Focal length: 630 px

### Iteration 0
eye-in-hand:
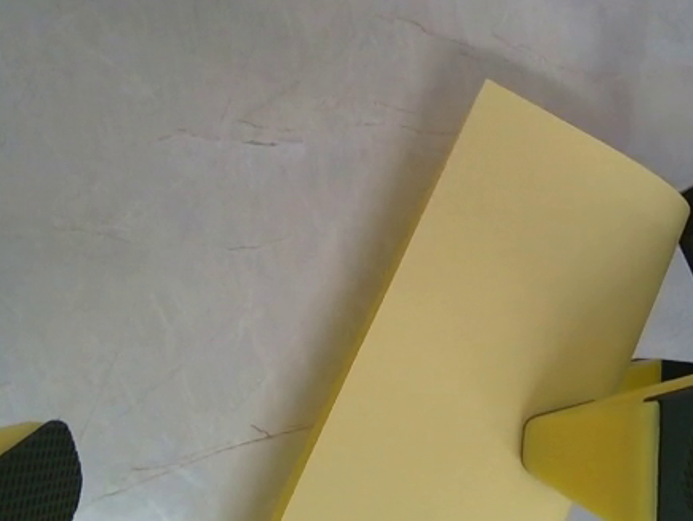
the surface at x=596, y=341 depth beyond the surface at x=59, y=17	71 mm

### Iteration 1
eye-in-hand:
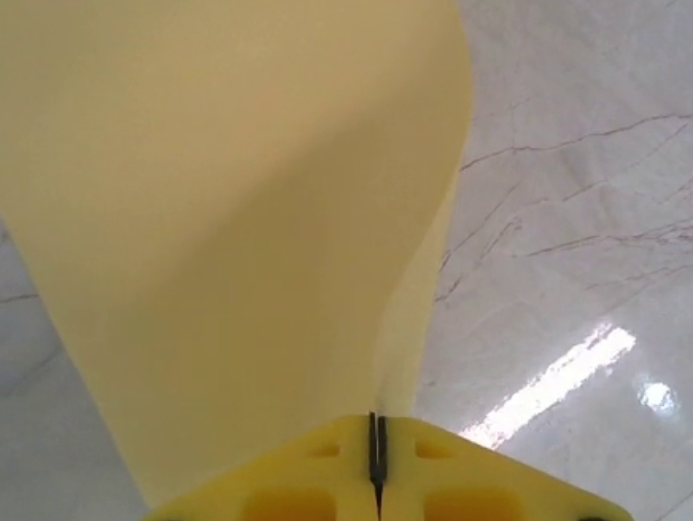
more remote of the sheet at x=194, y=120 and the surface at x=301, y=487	the sheet at x=194, y=120
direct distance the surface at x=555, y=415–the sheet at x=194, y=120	102 mm
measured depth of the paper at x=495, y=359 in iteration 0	191 mm
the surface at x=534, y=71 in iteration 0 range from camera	230 mm
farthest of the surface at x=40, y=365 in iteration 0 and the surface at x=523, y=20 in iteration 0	the surface at x=523, y=20 in iteration 0
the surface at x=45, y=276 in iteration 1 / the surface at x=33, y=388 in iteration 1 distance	22 mm
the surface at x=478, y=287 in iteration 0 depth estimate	190 mm
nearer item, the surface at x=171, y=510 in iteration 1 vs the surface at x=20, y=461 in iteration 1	the surface at x=171, y=510 in iteration 1
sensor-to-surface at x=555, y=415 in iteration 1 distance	142 mm
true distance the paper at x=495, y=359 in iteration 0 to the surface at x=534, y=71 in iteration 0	112 mm
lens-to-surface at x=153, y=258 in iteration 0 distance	148 mm
